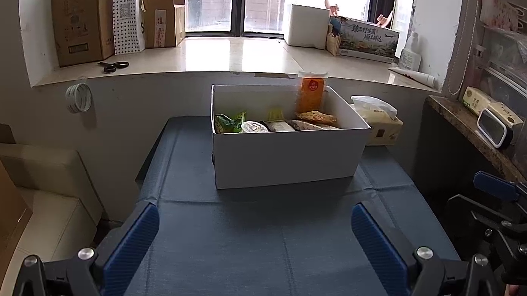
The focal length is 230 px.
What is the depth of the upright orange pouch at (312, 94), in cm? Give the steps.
Physical size ≈ 6.5 cm
Endpoints: (297, 93), (323, 95)
Size in pixels = √((323 - 297)² + (95 - 93)²) = 26 px
Distance from the camera = focal length × physical size / size in pixels = 230 × 6.5 / 26 = 57.5 cm
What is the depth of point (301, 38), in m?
0.909
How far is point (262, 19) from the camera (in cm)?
104.8
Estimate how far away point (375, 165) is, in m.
0.501
